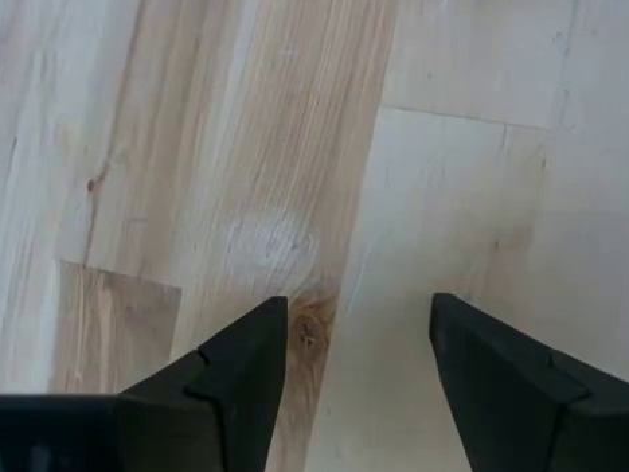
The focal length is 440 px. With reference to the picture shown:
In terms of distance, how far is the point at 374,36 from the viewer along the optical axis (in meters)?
0.116

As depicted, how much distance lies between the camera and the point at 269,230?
0.119 m

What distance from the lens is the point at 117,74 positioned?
0.131 meters

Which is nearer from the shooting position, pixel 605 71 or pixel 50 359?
pixel 605 71

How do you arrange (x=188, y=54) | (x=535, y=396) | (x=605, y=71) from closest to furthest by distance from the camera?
(x=535, y=396) → (x=605, y=71) → (x=188, y=54)

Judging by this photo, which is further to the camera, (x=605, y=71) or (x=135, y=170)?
(x=135, y=170)

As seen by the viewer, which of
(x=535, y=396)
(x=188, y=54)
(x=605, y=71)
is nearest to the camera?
(x=535, y=396)

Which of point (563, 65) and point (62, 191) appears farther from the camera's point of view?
point (62, 191)

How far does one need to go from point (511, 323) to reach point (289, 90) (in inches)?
3.29

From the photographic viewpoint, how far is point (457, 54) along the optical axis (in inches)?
4.38

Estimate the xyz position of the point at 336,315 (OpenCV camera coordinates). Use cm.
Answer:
(0.6, 2.1, 11.4)

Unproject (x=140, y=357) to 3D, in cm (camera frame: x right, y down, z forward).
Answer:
(-5.0, 3.5, 12.5)

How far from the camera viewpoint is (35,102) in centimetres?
13.6

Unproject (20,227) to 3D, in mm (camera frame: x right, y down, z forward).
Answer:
(-90, -2, 135)

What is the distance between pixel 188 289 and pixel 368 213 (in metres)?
0.055

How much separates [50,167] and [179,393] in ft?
0.344

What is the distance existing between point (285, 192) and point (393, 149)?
0.031 metres

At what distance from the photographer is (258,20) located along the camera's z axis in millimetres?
123

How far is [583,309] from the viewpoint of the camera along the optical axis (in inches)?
4.02

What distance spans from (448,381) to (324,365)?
34 millimetres

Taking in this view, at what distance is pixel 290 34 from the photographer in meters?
0.121

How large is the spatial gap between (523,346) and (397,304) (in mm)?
40

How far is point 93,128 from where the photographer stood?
0.132 meters
